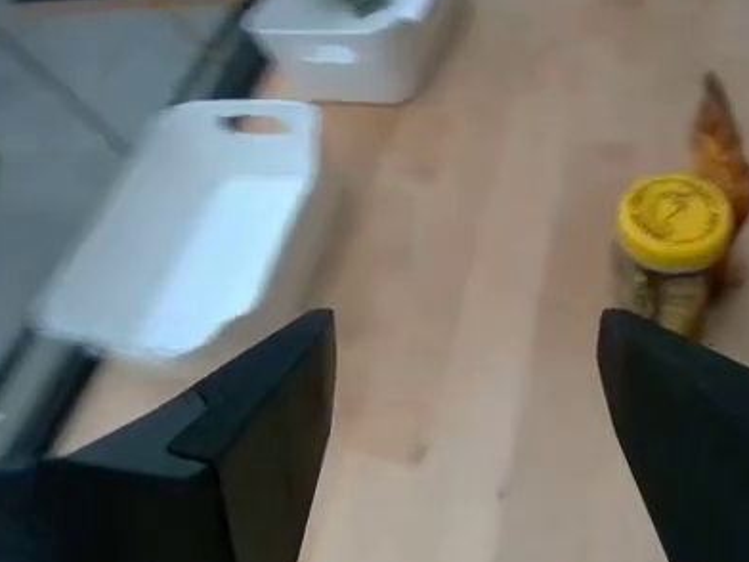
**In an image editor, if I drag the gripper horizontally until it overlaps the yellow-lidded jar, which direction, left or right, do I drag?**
Right.

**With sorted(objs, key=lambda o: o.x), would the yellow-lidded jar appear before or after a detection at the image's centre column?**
After.

